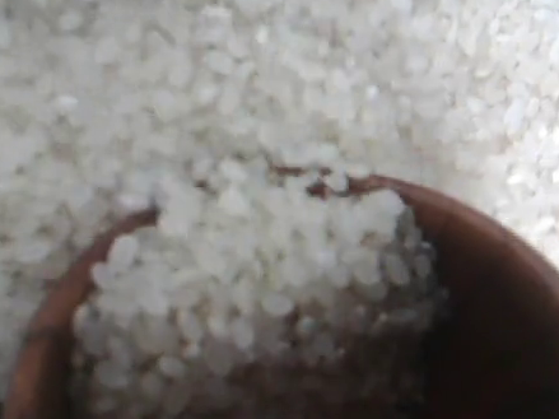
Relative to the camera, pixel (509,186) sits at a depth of 13.2 centimetres.
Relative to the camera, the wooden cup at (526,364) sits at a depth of 8.6 centimetres.
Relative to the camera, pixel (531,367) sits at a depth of 8.6 centimetres.
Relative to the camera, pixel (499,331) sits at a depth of 9.1 centimetres.
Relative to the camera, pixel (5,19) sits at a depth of 10.1 centimetres.
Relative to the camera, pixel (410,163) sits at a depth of 12.4 centimetres.
